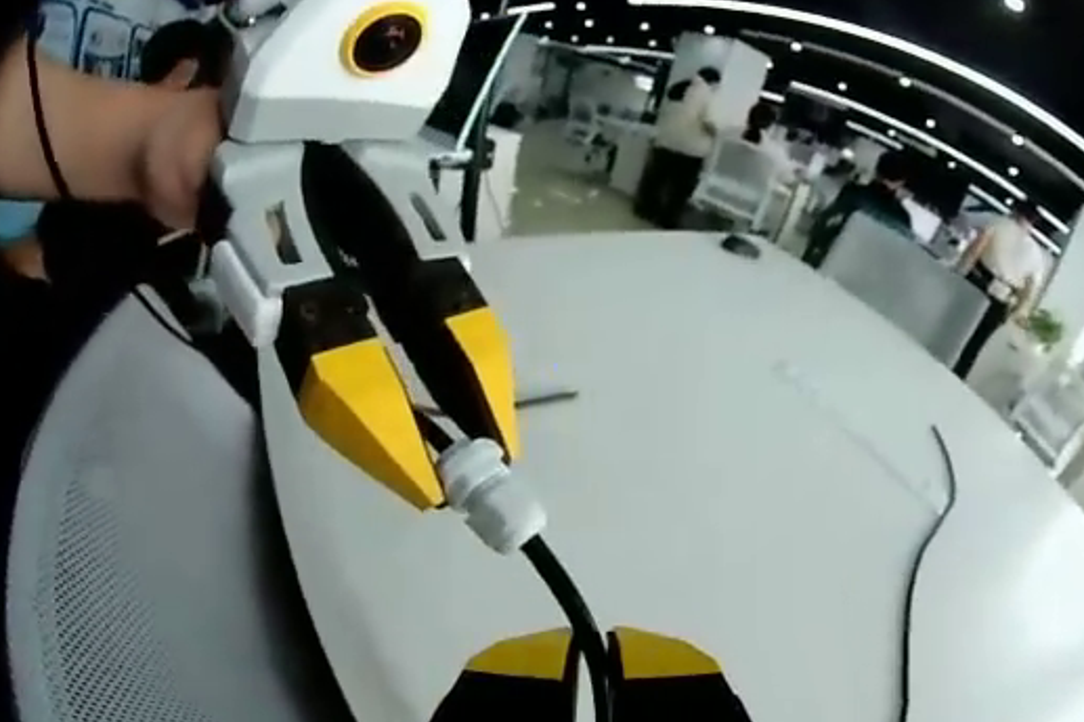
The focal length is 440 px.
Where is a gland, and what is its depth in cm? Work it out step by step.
Position in the image: (487, 490)
Edge pixels: (451, 445), (525, 545)
Apparent size = √((525 - 451)² + (545 - 445)²) = 124 px
Physical size ≈ 3.2 cm
Distance = focal length × physical size / apparent size = 440 × 3.2 / 124 = 11.4 cm
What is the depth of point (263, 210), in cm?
8.5
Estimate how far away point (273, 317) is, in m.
0.086
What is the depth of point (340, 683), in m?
0.197
